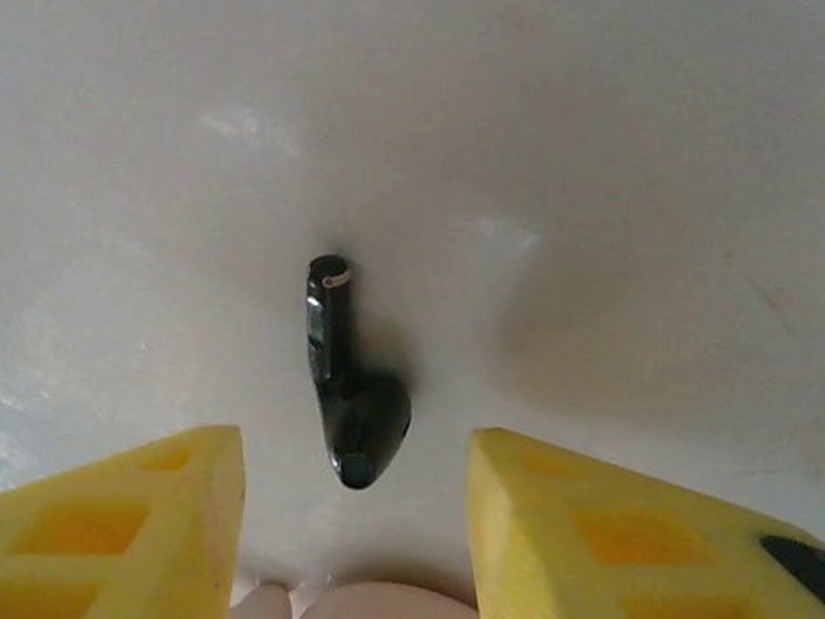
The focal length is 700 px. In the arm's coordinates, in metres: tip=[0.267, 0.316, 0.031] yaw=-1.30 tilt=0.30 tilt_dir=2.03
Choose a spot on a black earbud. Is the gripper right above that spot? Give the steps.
Black earbud: pixel (368, 408)
Going straight down, the gripper lands at: (358, 453)
Offset right in the image ≈ 0.000 m
Offset up in the image ≈ 0.003 m
Image right, in the arm's axes = (cos(yaw), sin(yaw)) = (cos(-1.30), sin(-1.30)) = (0.267, -0.964)
Image up, in the arm's axes = (-sin(yaw), cos(yaw)) = (0.964, 0.267)
Move = offset right · image right + offset up · image up = 0.000 · (0.267, -0.964) + 0.003 · (0.964, 0.267) = (0.003, 0.001) m
Goal = tip + move = (0.267, 0.316) + (0.003, 0.001) = (0.270, 0.317) m
Length of the move = √(0.003² + 0.001²) = 0.003 m
Lined up (within 0.02 m)? 0.003 < 0.02, so yes
